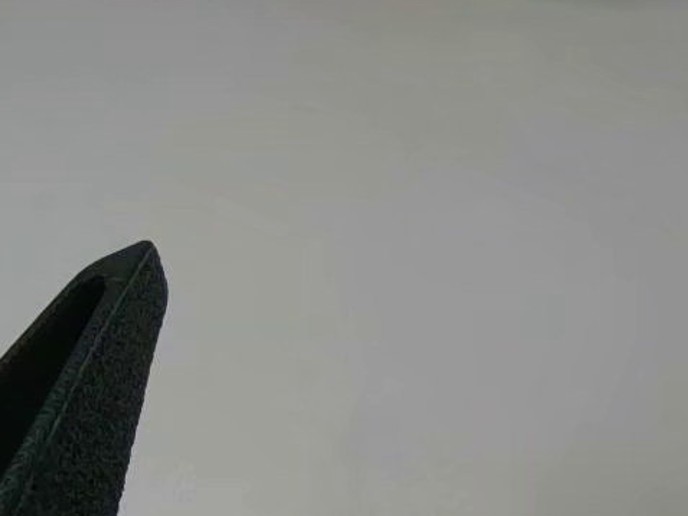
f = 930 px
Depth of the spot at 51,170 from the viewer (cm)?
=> Approximately 37.1 centimetres
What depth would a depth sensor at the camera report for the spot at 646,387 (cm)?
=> Approximately 26.7 centimetres
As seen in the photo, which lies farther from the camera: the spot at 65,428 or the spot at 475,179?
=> The spot at 475,179
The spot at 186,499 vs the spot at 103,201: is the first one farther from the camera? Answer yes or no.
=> No
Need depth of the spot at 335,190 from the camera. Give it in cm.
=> Approximately 34.9 centimetres
